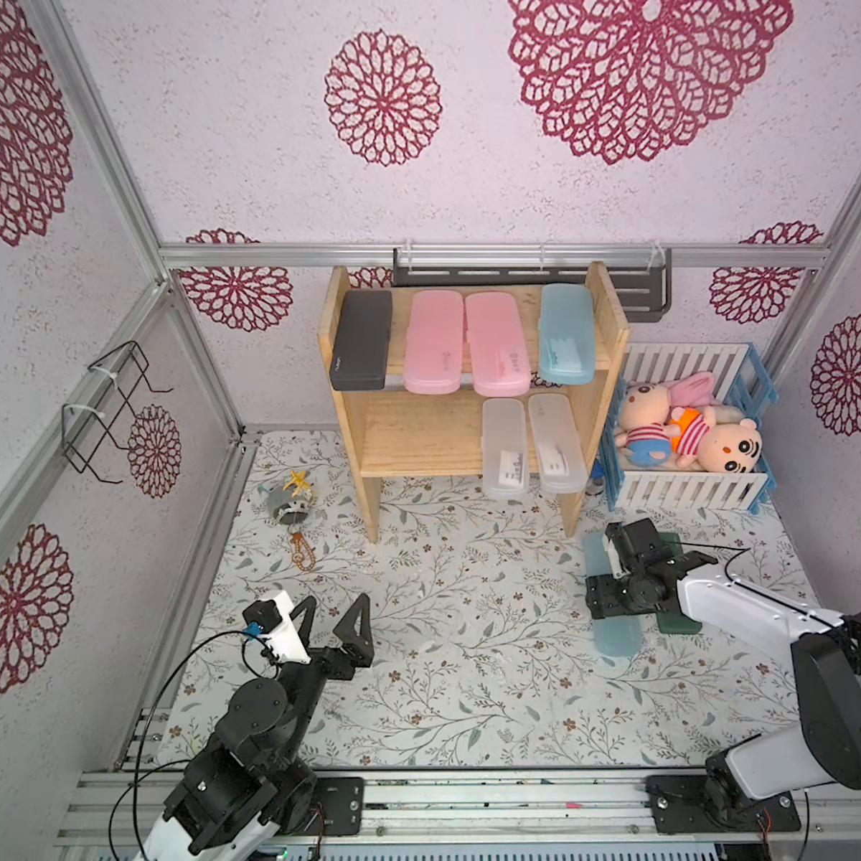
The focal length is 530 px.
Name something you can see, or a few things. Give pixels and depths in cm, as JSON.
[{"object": "small toy with yellow star", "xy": [293, 504], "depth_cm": 102.7}, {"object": "orange striped plush doll", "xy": [717, 438], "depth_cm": 102.7}, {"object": "blue white toy crib", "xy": [741, 379], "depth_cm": 116.1}, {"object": "pink plush doll", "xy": [648, 410], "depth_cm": 106.4}]
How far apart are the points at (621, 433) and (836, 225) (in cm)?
50.2
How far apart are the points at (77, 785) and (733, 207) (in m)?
1.38
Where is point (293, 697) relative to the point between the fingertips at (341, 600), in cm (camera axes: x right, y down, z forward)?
-2.9, 8.5, -11.4
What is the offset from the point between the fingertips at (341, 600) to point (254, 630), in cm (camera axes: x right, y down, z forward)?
-6.9, 0.4, -12.9
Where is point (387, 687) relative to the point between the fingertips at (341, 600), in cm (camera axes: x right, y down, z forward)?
4.2, 17.2, 13.7
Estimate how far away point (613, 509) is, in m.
1.09
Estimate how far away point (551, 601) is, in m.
0.96
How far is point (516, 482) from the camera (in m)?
0.85
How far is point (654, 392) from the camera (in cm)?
107.8
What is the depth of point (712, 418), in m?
1.06
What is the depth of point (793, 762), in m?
0.55
